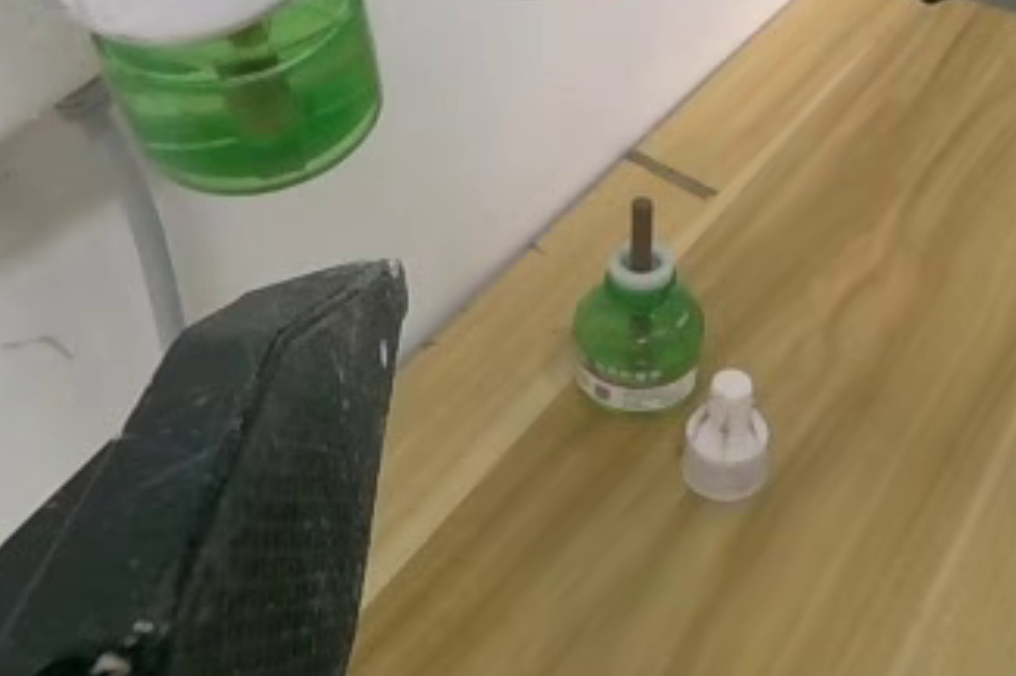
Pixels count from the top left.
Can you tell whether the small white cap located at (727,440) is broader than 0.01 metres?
yes
